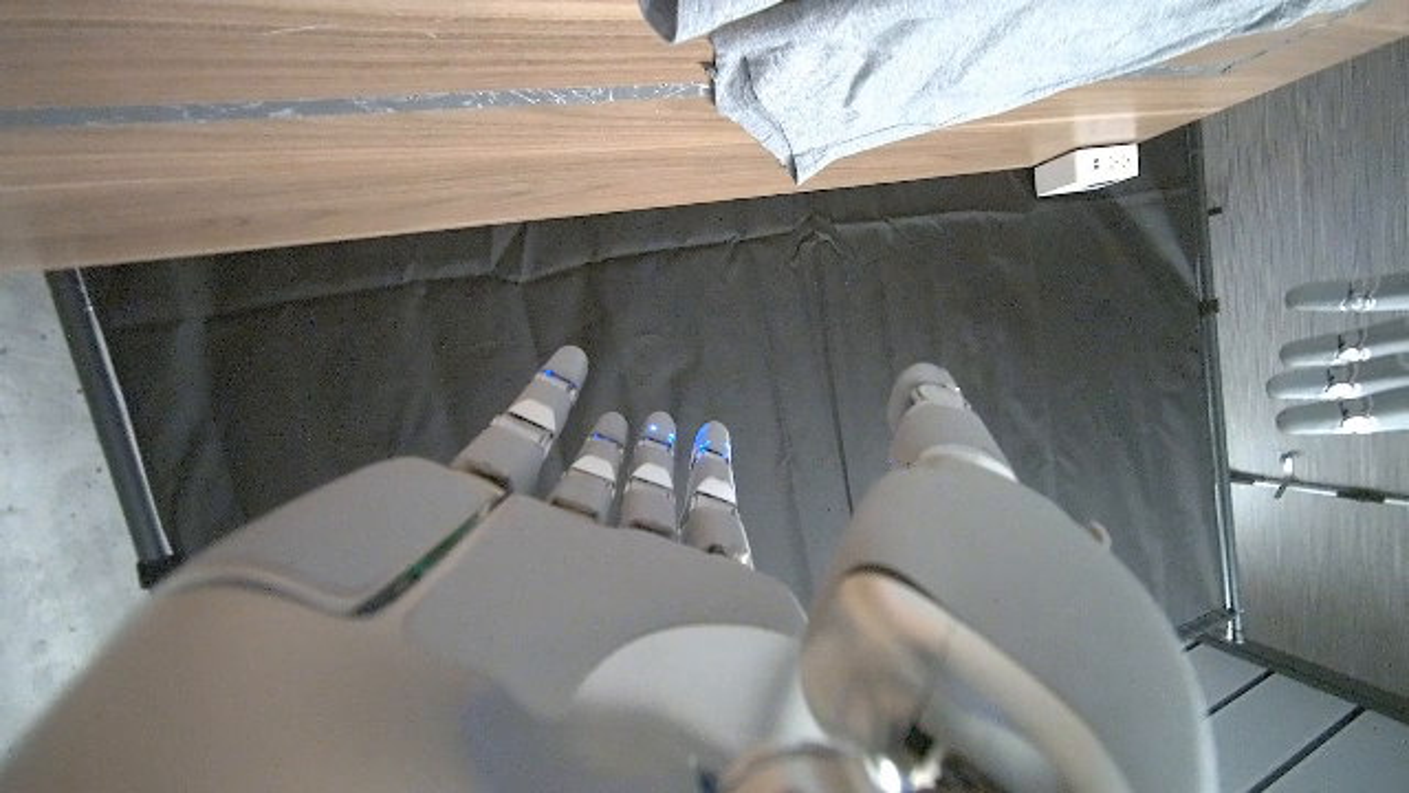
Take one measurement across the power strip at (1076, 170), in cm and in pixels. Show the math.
Real size ≈ 15.3 cm
Edges: (1036, 176), (1136, 162)
Size in the image = sqrt((1136 - 1036)^2 + (176 - 162)^2) = 101 px
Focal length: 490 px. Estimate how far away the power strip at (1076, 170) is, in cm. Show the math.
Depth = focal length * real size / size in the image = 490 * 15.3 / 101 = 74.2 cm
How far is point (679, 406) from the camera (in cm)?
63.2
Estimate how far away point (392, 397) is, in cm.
54.8
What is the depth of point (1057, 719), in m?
0.042
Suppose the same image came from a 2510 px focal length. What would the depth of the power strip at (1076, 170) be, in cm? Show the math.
Depth = focal length * real size / size in the image = 2510 * 15.3 / 101 = 380.2 cm
